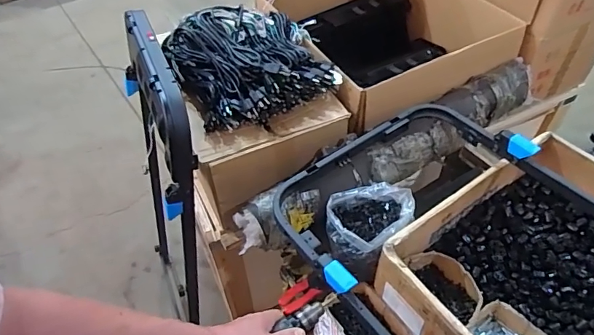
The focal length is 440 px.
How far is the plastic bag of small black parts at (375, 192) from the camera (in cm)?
90.2
